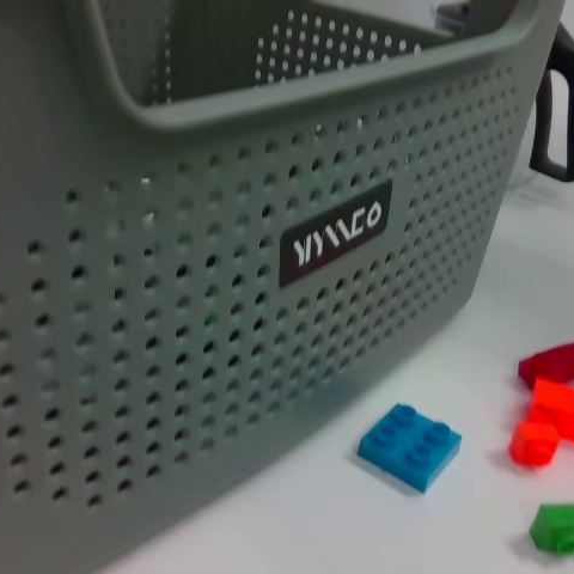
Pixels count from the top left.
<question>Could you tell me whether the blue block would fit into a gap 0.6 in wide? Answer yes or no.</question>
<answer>No</answer>
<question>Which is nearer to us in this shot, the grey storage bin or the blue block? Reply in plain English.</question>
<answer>Comparing the grey storage bin and the blue block, the smaller distance from the camera belongs to the grey storage bin.</answer>
